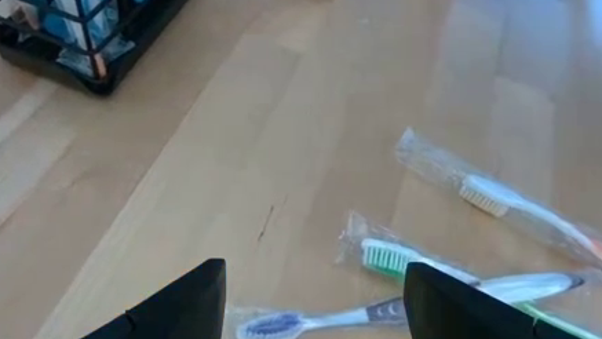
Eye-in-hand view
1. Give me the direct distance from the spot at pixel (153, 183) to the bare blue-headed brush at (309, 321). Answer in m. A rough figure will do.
Somewhere around 0.11 meters.
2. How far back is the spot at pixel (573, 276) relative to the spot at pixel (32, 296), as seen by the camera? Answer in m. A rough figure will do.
It's 0.04 meters deeper.
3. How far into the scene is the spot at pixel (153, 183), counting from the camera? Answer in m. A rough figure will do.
Approximately 0.25 meters.
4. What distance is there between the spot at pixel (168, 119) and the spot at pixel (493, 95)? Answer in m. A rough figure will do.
roughly 0.24 meters
